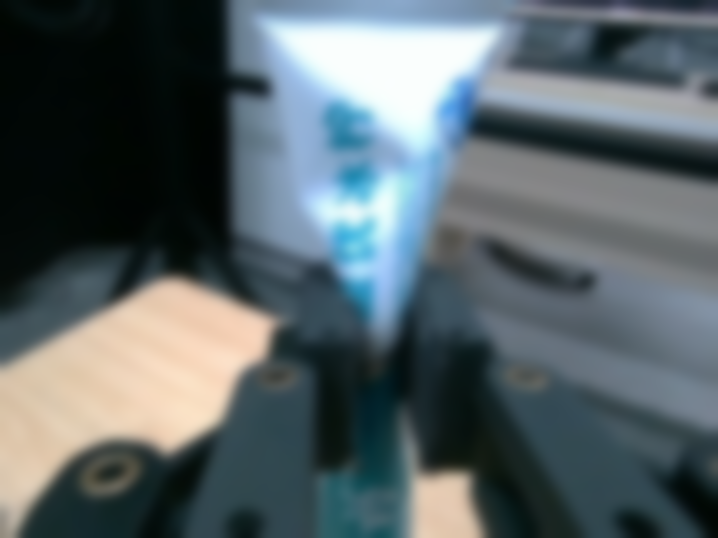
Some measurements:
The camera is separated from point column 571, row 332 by 1.6 m.
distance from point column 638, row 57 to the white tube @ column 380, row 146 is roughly 1.8 m
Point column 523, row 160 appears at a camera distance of 1.3 m.
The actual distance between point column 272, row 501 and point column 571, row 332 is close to 1.7 m.
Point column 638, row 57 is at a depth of 1.5 m.
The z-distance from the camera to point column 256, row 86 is 1.2 m.
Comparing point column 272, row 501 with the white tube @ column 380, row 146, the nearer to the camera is point column 272, row 501.
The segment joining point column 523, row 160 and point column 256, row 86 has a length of 0.7 m.
